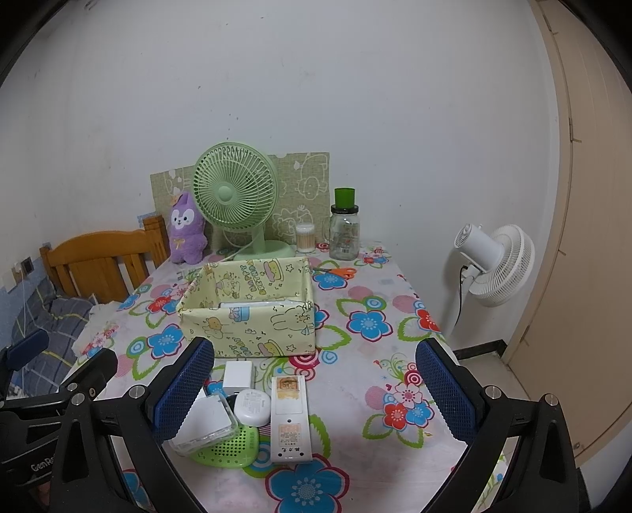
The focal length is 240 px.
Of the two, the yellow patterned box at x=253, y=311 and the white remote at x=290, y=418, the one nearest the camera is the white remote.
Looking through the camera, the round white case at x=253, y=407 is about 247 mm away.
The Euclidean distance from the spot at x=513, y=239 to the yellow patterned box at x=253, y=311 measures 758 mm.
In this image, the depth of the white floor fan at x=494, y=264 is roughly 606 mm.
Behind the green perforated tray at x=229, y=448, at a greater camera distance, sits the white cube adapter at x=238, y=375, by 85 mm.
